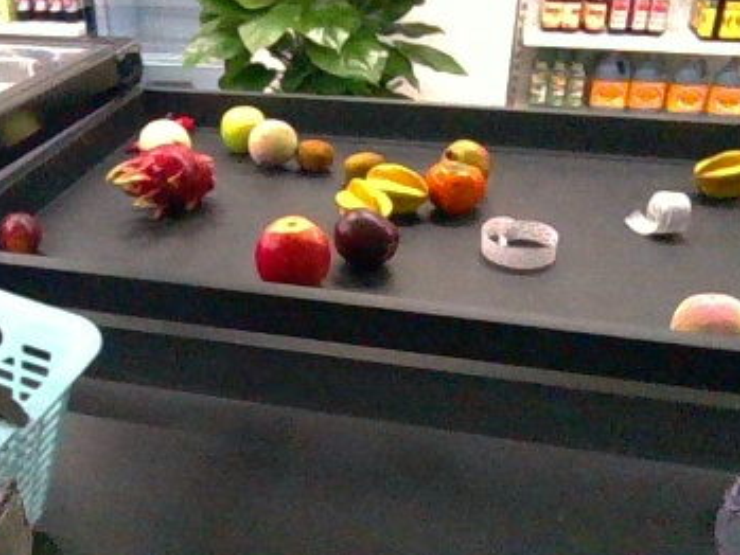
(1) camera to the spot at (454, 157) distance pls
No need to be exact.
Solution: Close to 1.3 metres.
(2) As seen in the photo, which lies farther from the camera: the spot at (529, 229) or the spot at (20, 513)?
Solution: the spot at (529, 229)
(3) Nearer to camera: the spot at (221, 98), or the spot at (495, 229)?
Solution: The spot at (495, 229), it seems.
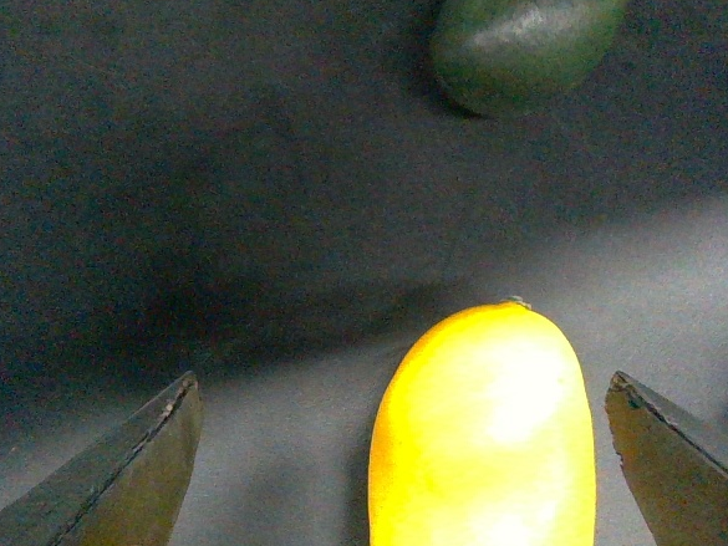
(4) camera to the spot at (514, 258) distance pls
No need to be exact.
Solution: Close to 0.2 metres.
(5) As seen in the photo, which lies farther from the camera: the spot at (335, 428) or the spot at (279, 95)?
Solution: the spot at (279, 95)
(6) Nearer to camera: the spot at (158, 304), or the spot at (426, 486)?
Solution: The spot at (426, 486), it seems.
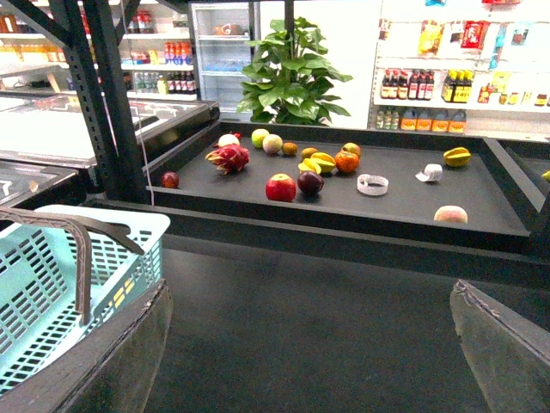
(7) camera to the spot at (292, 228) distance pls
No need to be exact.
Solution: Close to 0.8 metres.
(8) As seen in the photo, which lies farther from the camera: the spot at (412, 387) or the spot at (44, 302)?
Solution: the spot at (412, 387)
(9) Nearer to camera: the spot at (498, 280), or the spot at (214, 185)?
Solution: The spot at (498, 280), it seems.
